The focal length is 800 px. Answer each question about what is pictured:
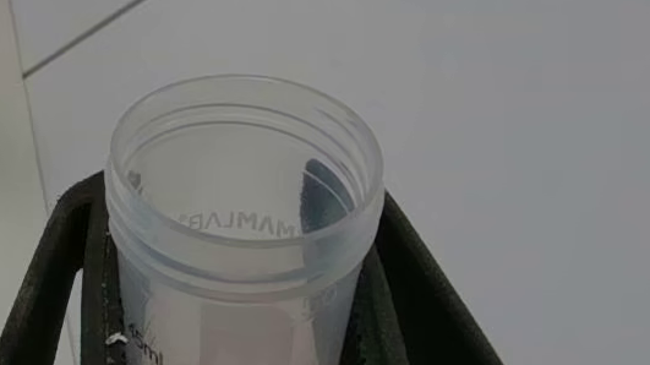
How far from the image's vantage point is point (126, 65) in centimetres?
44.2

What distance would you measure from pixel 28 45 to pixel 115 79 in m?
0.085

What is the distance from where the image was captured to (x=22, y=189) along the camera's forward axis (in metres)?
0.451

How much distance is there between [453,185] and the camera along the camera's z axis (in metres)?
0.350

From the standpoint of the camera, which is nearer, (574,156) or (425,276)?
(425,276)

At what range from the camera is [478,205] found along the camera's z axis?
344 mm

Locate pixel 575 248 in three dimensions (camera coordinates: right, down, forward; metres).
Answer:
(0.092, 0.025, 0.325)

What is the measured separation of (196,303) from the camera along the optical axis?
96 mm

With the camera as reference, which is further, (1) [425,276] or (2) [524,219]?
(2) [524,219]

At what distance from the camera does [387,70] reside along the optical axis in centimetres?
36.9

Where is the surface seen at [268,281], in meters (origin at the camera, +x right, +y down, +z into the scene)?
(-0.007, 0.012, 0.095)

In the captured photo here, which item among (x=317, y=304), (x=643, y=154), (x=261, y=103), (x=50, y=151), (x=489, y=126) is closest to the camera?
(x=317, y=304)

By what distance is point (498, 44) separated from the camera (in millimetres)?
348

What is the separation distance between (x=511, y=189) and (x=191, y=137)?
0.771ft

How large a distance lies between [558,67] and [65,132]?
0.897ft

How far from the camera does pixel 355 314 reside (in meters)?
0.106

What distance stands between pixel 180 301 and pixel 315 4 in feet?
1.017

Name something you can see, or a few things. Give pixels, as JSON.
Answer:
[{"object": "clear test tube", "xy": [231, 317]}]
